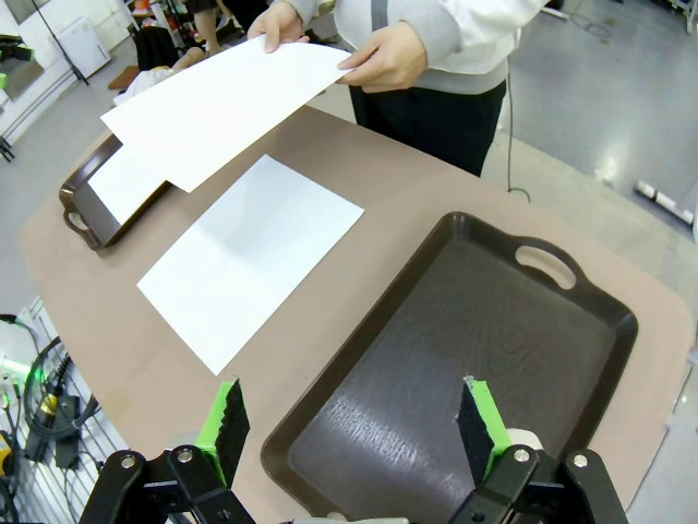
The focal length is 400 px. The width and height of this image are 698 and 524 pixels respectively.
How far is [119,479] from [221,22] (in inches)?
122.00

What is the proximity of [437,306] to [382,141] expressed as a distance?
291 mm

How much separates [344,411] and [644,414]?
36.6 centimetres

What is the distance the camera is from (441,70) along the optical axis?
0.57 meters

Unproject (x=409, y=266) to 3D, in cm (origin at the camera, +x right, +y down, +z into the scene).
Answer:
(6.7, -0.8, 46.0)

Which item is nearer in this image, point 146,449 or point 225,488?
point 225,488

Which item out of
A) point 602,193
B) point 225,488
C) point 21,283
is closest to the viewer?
point 225,488

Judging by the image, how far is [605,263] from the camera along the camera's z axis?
45.0cm

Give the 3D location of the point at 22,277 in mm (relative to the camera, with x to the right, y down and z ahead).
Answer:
(-2091, 27, 1855)

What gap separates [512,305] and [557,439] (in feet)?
0.55

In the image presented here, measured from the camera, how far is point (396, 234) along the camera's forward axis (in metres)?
0.52

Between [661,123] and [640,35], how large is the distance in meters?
1.27

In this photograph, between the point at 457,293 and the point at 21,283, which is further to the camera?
the point at 21,283

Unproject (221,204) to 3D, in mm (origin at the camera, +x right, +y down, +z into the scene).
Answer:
(-205, -108, 588)

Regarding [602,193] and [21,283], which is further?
[21,283]

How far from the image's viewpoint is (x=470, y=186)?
1.758 feet

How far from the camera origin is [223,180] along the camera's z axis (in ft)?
2.01

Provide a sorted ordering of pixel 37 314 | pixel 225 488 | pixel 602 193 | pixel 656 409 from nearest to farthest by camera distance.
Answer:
1. pixel 225 488
2. pixel 656 409
3. pixel 37 314
4. pixel 602 193

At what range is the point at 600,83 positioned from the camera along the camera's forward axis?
1856mm

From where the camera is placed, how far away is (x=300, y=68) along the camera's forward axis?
465 mm

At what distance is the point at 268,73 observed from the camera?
0.46m

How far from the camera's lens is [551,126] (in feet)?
5.66

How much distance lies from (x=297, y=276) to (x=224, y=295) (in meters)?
0.10
